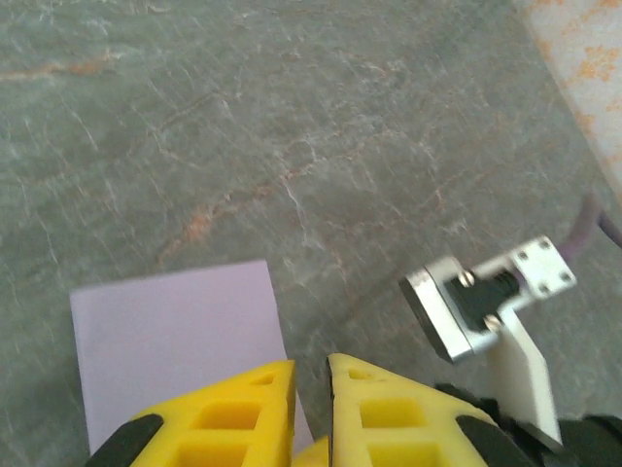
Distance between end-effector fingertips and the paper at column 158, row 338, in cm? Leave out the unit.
9.7
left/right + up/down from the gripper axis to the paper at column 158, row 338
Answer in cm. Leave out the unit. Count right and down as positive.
(-6.6, 4.0)
